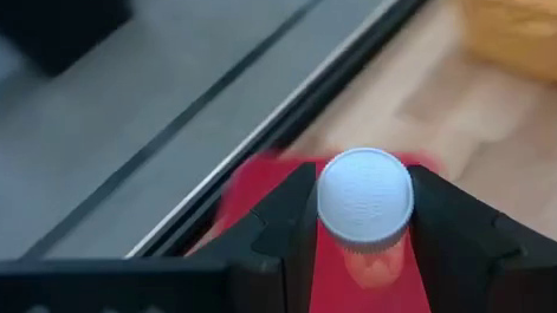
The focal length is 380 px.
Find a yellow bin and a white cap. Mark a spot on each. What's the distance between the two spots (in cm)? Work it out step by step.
Yellow bin: pixel (555, 14), depth ≈ 24.5 cm
White cap: pixel (366, 196), depth ≈ 9.5 cm
Difference across the image ≈ 16.1 cm
Depth difference = 24.5 - 9.5 = 15.0 cm
Total distance = √(difference across the image² + depth difference²) = √(16.1² + 15.0²) = 22.0 cm
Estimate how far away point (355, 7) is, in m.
1.765
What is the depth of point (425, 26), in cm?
37.7
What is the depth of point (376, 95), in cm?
33.8
